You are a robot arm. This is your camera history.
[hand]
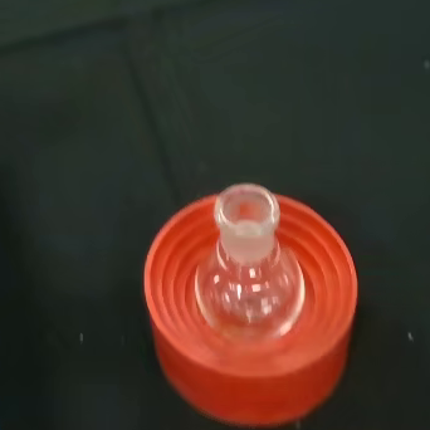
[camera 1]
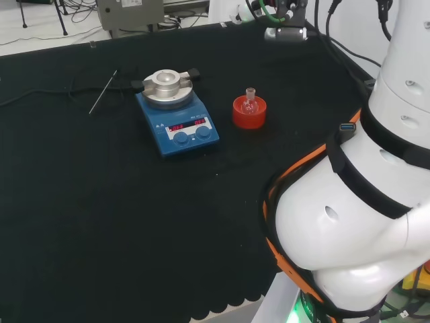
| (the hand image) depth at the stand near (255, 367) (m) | 0.321 |
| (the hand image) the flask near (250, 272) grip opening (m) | 0.044 |
